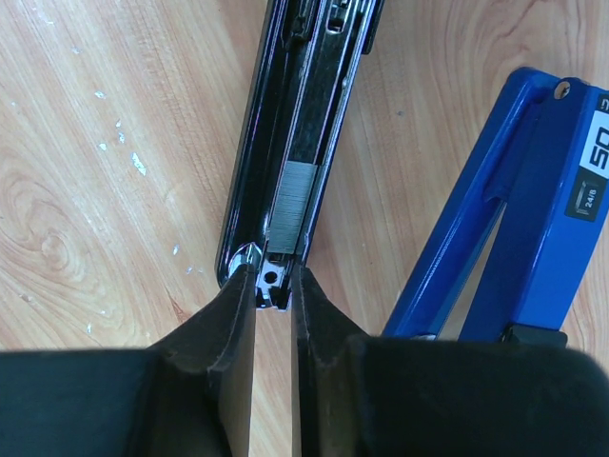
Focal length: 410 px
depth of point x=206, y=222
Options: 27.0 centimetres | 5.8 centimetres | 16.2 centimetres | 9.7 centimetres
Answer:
16.2 centimetres
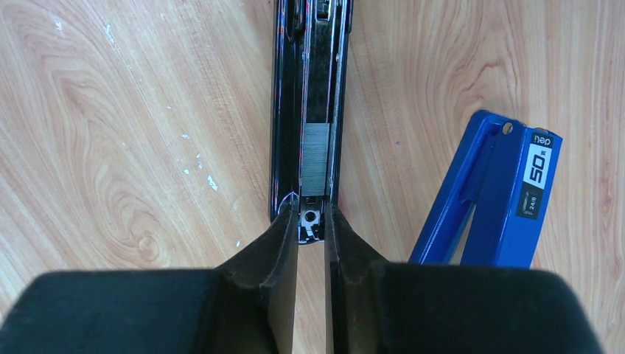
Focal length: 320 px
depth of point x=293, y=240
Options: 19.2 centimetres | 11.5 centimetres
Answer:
11.5 centimetres
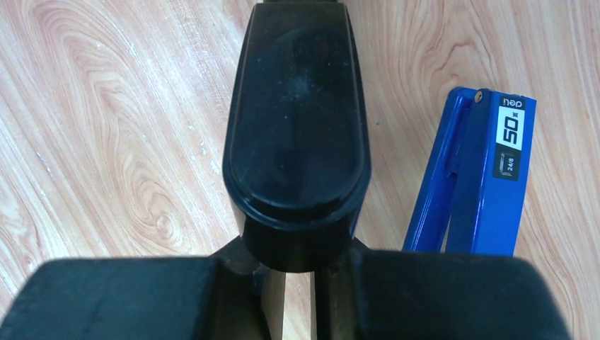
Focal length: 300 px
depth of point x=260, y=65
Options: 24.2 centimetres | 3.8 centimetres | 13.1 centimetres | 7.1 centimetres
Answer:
7.1 centimetres
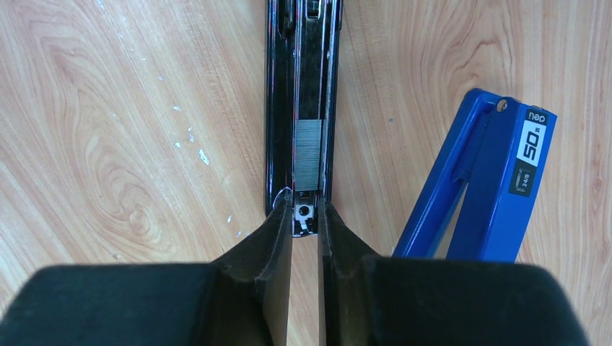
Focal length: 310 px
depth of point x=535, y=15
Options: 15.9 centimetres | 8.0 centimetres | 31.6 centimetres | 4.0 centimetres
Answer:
15.9 centimetres
